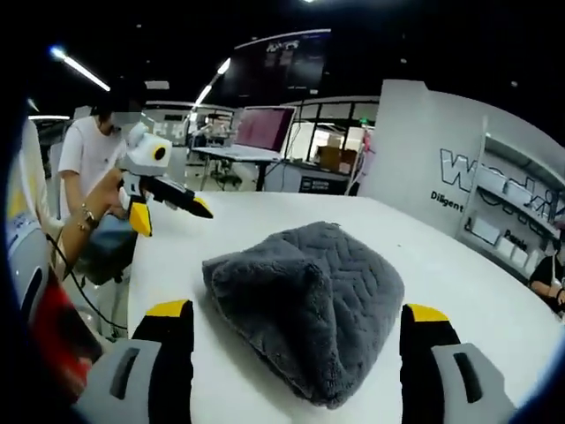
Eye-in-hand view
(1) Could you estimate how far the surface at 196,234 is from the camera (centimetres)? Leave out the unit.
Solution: 31.5
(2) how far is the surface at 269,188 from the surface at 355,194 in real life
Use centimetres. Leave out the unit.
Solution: 130.9
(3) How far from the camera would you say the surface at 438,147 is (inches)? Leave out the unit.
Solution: 72.0
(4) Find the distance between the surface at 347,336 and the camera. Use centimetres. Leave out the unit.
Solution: 12.3
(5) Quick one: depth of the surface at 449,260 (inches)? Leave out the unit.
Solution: 17.3
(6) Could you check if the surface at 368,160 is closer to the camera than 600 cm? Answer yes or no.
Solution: Yes.
